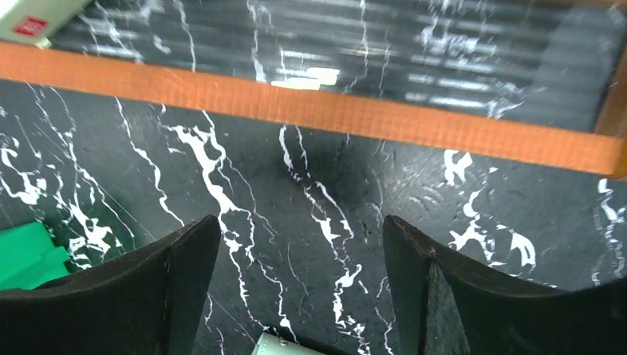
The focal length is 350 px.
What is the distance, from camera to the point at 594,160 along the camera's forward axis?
18.0 cm

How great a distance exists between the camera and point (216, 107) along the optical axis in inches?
7.41

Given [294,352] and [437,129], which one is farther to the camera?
[294,352]

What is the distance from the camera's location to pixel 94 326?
0.212 ft

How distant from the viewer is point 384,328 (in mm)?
243

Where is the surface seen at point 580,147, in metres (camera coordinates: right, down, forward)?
(0.140, -0.016, 0.179)

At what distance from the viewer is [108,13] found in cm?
20.4

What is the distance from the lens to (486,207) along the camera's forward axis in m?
0.22

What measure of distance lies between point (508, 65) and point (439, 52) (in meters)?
0.04

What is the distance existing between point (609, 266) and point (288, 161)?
218 millimetres

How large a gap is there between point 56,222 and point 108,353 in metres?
0.22

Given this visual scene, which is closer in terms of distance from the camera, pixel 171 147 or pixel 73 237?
pixel 171 147

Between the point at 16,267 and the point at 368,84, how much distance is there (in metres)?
0.24

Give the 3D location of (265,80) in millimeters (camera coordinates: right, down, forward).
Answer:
(-29, -58, 206)

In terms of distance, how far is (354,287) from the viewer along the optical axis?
0.24 metres

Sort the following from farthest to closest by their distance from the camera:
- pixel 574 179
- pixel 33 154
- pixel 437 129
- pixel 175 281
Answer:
pixel 33 154 > pixel 574 179 > pixel 437 129 > pixel 175 281

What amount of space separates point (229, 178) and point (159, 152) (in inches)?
1.87

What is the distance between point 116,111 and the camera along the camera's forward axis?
0.22 metres

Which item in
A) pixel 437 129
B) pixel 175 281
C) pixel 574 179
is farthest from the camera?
pixel 574 179

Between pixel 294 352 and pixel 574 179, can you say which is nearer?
pixel 574 179

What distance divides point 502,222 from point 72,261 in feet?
0.98

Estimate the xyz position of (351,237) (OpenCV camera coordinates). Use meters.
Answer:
(0.025, 0.039, 0.227)

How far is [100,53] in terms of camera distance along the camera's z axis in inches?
8.24
